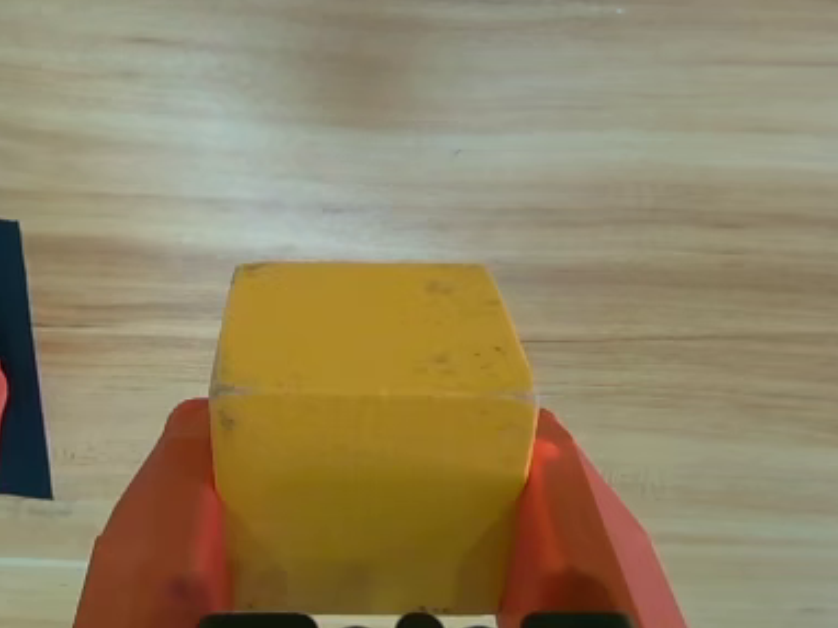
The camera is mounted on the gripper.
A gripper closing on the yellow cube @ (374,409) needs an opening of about 0.043 m.
